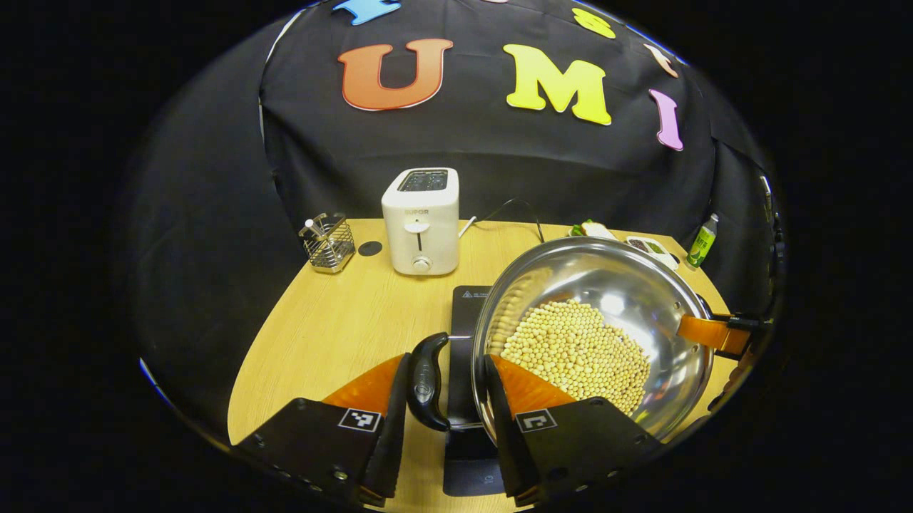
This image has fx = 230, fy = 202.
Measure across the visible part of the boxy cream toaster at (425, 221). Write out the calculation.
Physical size ≈ 11.6 cm
Opposite edges: (385, 221), (458, 221)
Apparent size = 458 − 385 = 73 px
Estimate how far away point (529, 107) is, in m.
0.46
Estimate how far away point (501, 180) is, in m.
0.59
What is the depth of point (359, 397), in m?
0.08
